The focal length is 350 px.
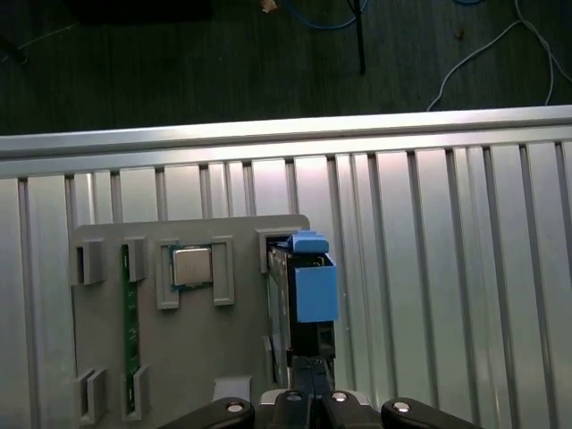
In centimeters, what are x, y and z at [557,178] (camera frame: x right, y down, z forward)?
(27.5, -4.1, 35.5)

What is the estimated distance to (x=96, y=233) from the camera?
11.93 inches

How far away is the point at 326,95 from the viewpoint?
1.179m

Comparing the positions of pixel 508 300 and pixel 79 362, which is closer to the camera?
pixel 79 362

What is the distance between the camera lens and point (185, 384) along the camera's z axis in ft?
1.000

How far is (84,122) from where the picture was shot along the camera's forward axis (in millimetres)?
1094

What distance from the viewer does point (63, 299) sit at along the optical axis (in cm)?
30.3

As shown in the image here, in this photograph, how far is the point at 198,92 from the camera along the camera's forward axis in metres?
1.133

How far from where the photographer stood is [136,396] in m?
0.279

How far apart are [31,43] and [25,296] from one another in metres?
1.158

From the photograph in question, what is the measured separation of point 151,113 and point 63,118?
0.882 ft

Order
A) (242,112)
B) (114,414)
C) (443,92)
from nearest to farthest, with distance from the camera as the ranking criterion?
1. (114,414)
2. (242,112)
3. (443,92)

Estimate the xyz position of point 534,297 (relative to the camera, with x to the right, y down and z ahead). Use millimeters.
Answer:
(245, 78, 345)

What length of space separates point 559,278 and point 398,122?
0.733 feet

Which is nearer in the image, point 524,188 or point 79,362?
point 79,362

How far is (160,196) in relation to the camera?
0.319 meters

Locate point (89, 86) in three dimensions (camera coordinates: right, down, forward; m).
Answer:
(-0.619, -0.416, 1.102)

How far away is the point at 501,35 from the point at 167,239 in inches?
58.35

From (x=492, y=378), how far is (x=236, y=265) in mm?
270

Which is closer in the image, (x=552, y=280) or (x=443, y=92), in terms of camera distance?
(x=552, y=280)

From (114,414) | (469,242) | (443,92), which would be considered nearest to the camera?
(114,414)

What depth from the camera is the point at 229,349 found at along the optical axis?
0.309m

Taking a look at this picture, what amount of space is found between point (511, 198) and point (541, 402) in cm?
20.0
